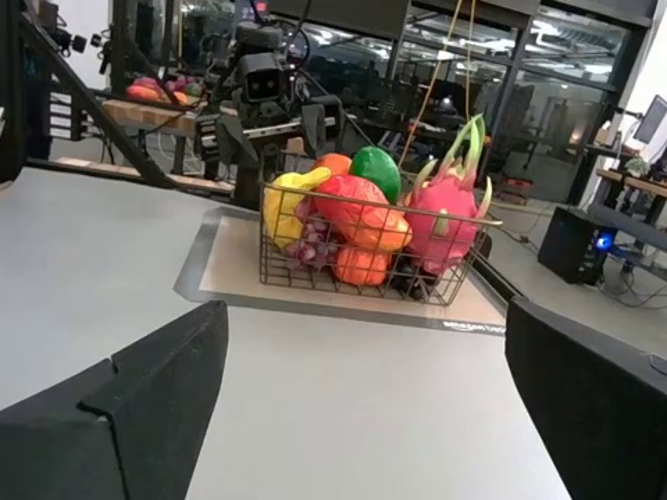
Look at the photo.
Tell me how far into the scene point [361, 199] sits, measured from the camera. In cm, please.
Roughly 48.2 cm from the viewpoint.
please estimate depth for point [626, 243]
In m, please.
Roughly 3.370 m.
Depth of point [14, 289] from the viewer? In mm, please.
The depth is 409 mm.
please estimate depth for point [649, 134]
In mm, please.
Maybe 3460 mm.
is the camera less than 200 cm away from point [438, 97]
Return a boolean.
False
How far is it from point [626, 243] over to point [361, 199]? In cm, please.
Best guess: 361.6 cm.
